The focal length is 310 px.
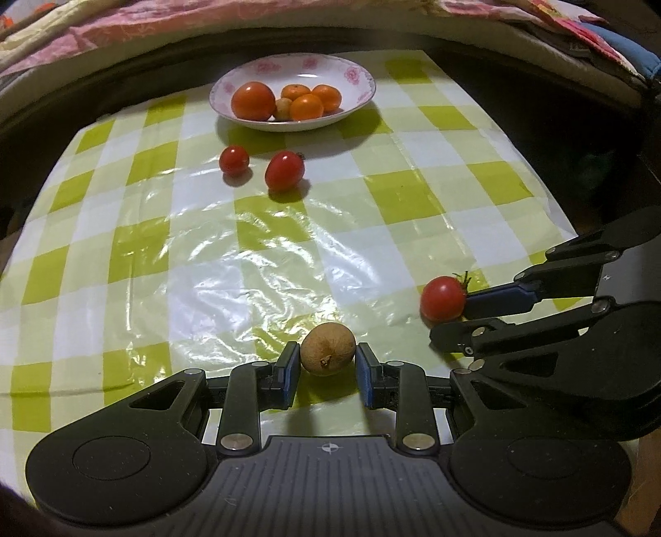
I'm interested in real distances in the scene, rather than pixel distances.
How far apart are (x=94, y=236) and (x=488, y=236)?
33.5cm

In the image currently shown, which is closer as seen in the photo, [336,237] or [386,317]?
[386,317]

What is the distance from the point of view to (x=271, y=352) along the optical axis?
17.7 cm

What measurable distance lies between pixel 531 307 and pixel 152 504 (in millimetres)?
178

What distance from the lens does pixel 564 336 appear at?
0.09 meters

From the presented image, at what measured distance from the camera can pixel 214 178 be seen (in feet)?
0.82

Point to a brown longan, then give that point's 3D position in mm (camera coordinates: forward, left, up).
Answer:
(327, 349), at (140, 1, -32)

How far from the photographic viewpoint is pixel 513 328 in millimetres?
112

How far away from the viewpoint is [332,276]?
0.20m

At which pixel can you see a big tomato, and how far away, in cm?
(253, 100), 24.3 cm

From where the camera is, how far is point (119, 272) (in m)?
0.20

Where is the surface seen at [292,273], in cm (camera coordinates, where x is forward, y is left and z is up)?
(20.6, 2.5, 0.4)

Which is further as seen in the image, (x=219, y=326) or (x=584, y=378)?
(x=219, y=326)

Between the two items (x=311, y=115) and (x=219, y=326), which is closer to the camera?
(x=219, y=326)

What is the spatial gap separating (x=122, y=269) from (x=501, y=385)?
245 mm

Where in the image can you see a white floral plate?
[355,89]

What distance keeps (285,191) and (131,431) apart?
211mm

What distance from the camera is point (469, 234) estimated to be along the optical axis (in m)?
0.23

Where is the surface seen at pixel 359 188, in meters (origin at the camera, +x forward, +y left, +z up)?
(0.247, -0.024, 0.075)

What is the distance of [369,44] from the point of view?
0.34 meters
